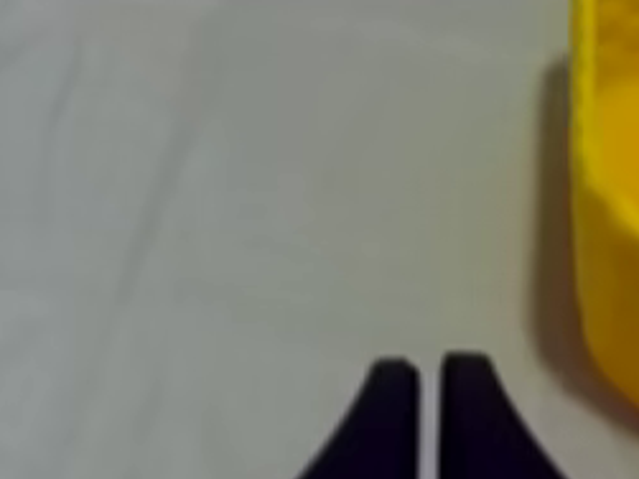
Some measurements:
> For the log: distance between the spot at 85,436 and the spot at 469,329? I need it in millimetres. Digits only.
139
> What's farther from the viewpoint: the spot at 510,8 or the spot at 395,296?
spot at 510,8
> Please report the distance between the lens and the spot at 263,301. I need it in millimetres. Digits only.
352
